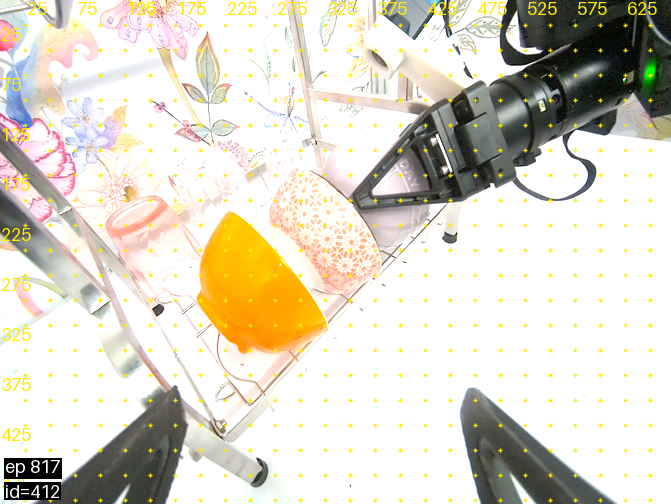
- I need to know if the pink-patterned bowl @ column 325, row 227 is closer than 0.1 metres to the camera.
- No
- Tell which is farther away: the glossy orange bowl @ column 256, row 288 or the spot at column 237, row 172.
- The spot at column 237, row 172
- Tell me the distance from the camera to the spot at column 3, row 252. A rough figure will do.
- 0.36 metres
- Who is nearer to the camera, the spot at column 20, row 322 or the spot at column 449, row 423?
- The spot at column 449, row 423
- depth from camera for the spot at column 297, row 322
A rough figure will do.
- 0.19 metres
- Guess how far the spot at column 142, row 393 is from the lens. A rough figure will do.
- 0.13 metres
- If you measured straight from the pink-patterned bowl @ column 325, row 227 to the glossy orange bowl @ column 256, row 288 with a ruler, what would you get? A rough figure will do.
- 0.06 metres
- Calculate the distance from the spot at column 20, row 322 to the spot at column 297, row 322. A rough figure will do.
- 0.48 metres
